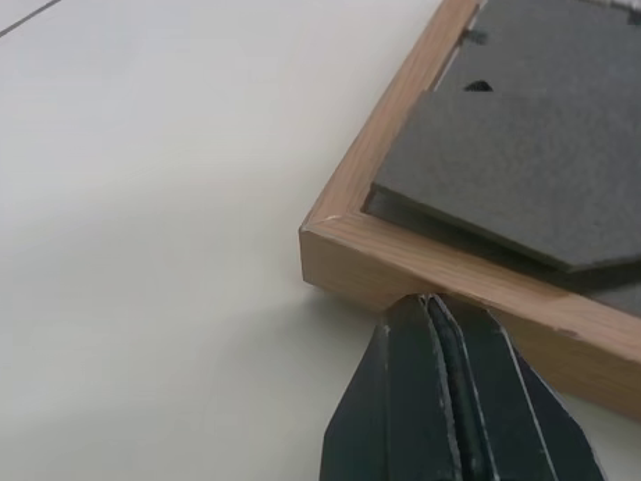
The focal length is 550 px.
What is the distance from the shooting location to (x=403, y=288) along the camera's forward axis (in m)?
0.100

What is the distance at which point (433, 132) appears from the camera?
107 millimetres

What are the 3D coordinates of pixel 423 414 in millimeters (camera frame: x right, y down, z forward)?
(12, 20, 60)

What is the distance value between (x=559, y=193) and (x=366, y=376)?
52 mm

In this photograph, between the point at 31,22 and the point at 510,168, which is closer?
the point at 510,168

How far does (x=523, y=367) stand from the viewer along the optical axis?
0.222 ft

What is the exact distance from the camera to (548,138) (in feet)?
0.349

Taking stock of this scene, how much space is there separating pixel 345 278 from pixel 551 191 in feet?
0.137

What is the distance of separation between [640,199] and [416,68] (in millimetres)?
61

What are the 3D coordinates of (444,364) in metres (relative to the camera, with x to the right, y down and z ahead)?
(0.015, 0.016, 0.067)

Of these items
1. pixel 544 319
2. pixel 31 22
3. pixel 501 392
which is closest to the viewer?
pixel 501 392

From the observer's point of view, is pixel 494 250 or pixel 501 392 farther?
pixel 494 250

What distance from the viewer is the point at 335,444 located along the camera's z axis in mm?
64

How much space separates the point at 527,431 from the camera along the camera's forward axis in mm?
58

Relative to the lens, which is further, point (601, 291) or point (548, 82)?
point (548, 82)

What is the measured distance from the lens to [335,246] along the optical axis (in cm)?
10.2

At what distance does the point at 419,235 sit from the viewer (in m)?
0.102

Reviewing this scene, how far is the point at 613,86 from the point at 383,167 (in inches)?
2.72

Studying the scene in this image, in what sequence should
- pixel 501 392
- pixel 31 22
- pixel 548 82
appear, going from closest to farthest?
pixel 501 392
pixel 548 82
pixel 31 22

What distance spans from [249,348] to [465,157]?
0.190ft

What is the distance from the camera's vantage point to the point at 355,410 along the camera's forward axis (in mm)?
66

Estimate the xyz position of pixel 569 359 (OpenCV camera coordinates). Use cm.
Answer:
(4.4, 2.1, 9.2)

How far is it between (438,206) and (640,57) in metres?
0.084
